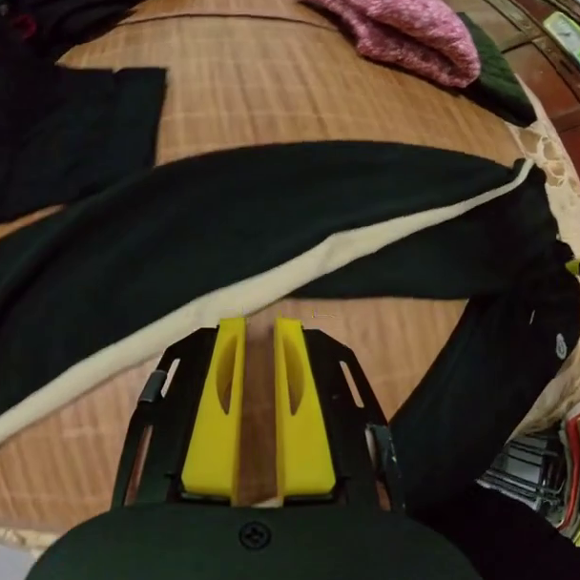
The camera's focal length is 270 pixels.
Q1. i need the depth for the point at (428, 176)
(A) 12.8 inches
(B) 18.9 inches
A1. (A)

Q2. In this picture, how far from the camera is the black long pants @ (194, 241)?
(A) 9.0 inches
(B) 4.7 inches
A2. (A)

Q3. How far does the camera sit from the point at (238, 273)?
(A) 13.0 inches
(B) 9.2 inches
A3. (B)

